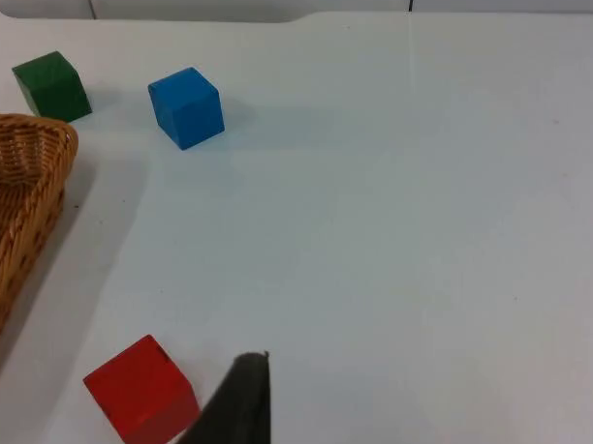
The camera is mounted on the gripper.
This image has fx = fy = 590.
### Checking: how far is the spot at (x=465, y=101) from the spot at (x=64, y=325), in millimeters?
About 440 mm.

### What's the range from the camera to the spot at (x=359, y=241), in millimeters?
About 497 mm.

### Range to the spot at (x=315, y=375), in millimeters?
About 417 mm.

